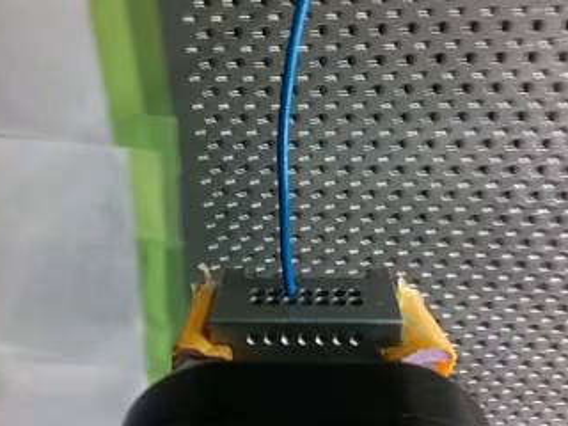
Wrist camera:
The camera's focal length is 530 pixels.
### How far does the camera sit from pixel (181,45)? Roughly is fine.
Approximately 39 cm

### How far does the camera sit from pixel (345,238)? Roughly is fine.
Approximately 44 cm

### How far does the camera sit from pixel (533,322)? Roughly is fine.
Approximately 44 cm

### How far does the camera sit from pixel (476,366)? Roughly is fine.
Approximately 47 cm

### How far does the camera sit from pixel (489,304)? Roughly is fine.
Approximately 45 cm

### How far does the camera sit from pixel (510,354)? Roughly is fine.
Approximately 46 cm

